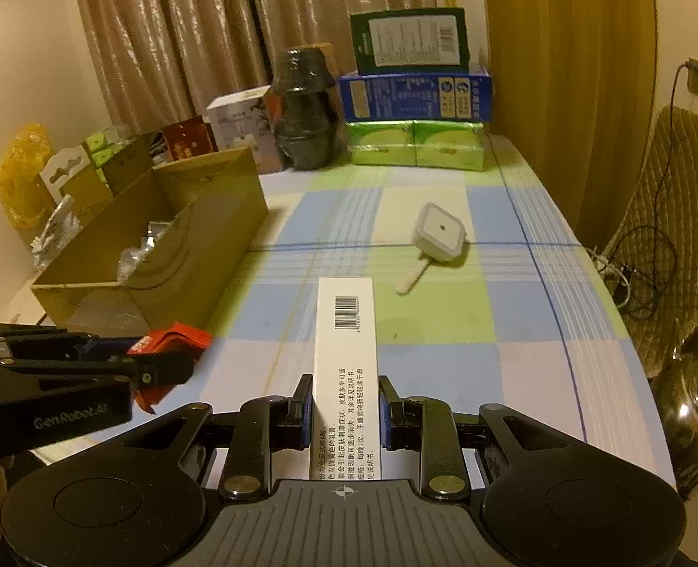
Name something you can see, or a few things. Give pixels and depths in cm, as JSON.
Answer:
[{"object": "long white carton", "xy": [346, 369], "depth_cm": 12.3}, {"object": "white square gadget", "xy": [439, 233], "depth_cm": 41.7}]

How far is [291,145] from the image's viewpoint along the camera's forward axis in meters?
0.661

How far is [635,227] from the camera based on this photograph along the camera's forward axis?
691 millimetres

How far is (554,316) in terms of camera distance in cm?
33.8

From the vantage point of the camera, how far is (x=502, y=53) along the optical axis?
24.39 inches

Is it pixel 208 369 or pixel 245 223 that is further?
pixel 245 223

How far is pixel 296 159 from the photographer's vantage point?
693 millimetres

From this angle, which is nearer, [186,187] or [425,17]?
[425,17]

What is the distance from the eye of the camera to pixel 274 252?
0.503 m

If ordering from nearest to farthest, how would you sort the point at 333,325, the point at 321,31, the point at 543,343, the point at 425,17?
the point at 333,325 < the point at 543,343 < the point at 425,17 < the point at 321,31

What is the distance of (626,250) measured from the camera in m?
0.727

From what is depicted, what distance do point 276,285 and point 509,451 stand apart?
0.406 metres

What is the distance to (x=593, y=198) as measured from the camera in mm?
818

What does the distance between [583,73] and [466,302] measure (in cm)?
73.7

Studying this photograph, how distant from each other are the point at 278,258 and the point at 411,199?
24.0cm

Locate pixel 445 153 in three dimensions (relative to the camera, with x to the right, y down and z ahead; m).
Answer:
(0.181, -0.246, 0.609)

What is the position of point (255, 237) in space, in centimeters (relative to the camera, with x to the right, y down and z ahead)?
(-14.8, -7.4, 54.3)

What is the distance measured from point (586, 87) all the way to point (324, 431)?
95.7 cm
